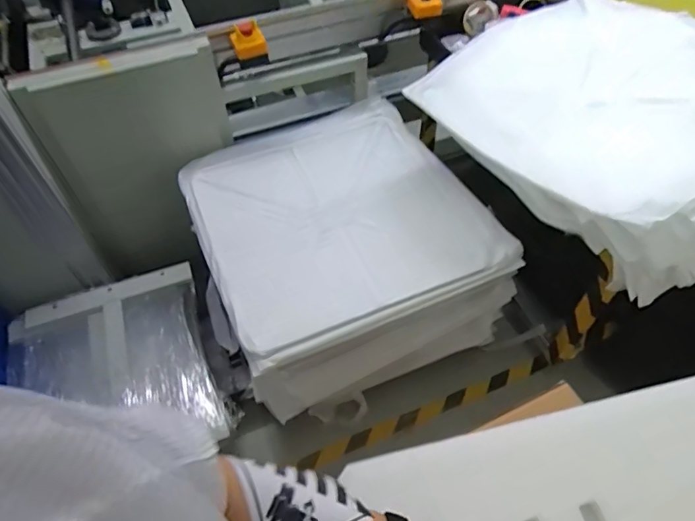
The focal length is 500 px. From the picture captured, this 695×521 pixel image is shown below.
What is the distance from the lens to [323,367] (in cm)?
121.5

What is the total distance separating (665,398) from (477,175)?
147.0 cm

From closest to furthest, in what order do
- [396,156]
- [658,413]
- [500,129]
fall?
[658,413]
[500,129]
[396,156]

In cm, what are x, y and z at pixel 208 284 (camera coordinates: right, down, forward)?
(-45.5, 7.9, 161.6)

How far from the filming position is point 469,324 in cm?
134.6

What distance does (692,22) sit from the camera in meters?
1.390

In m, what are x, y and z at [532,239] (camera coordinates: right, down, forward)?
(0.789, -0.091, 2.111)

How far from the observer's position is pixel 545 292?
218.4 centimetres

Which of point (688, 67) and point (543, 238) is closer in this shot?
point (688, 67)

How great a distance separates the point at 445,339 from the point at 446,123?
58.2 cm

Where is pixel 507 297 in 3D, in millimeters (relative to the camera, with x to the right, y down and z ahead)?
(451, 105, 1396)

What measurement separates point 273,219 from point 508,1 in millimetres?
978

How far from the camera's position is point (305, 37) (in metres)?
1.509

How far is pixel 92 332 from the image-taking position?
1580 mm

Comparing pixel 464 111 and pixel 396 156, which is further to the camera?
pixel 396 156

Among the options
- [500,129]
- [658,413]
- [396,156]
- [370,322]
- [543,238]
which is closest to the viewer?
[658,413]

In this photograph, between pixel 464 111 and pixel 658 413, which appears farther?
pixel 464 111

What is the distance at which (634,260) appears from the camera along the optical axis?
3.128 ft

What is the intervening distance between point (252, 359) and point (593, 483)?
740 mm

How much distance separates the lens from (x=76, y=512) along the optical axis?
217mm

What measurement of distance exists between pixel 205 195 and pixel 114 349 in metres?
0.588

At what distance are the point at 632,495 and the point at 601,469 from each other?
48 millimetres

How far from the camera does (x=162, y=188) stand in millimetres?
1700
